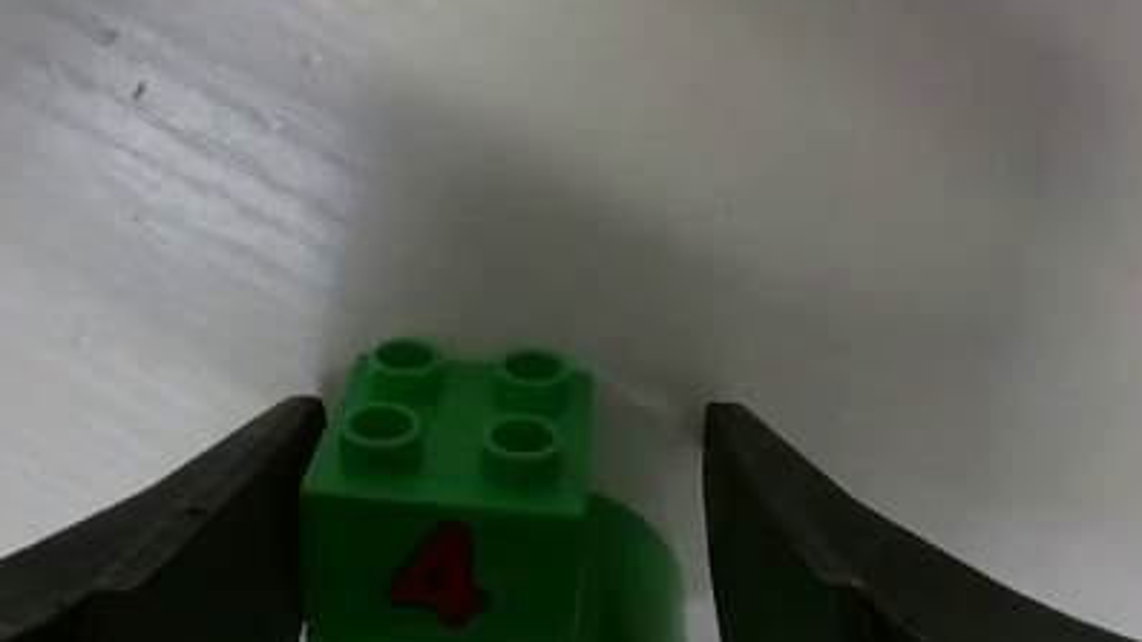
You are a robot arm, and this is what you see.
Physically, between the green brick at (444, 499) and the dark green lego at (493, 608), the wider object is the dark green lego.
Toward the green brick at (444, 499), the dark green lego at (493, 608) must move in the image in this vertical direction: up.
